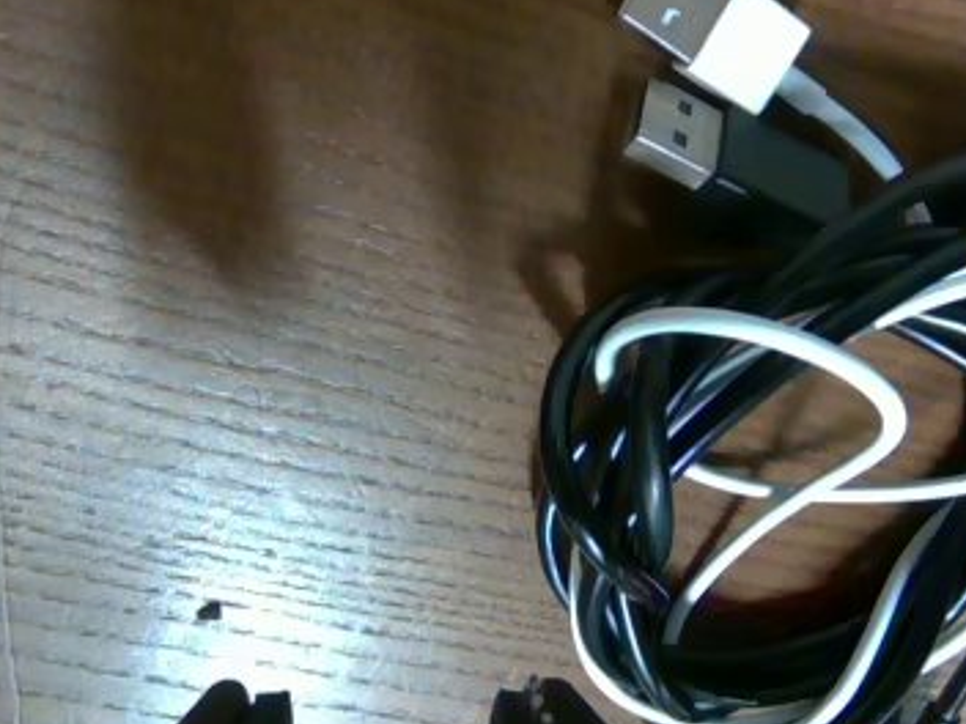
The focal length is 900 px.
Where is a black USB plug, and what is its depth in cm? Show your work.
Location: (767, 182)
Edge pixels: (711, 216), (761, 122)
Span in pixels = √((761 - 711)² + (216 - 122)²) = 106 px
Actual span ≈ 1.4 cm
Distance from the camera = focal length × actual span / span in pixels = 900 × 1.4 / 106 = 11.9 cm
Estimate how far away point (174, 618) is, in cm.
14.9
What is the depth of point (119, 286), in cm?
12.6
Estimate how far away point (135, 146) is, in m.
0.119
